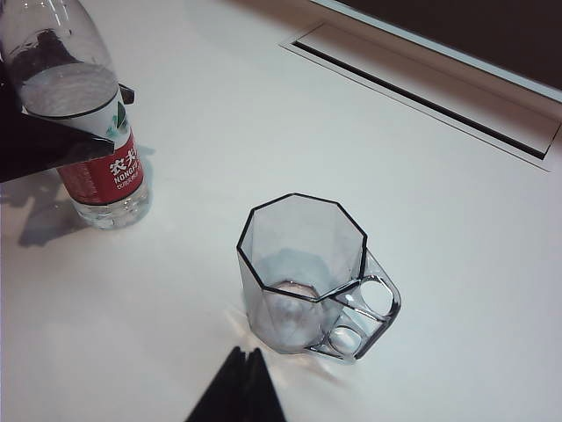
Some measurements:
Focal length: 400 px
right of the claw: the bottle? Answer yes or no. no
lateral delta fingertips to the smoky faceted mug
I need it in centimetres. right by 2.0
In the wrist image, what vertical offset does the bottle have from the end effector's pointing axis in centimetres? up by 3.4
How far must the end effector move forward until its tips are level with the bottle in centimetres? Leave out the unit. 18.8
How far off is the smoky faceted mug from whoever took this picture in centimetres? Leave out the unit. 31.2
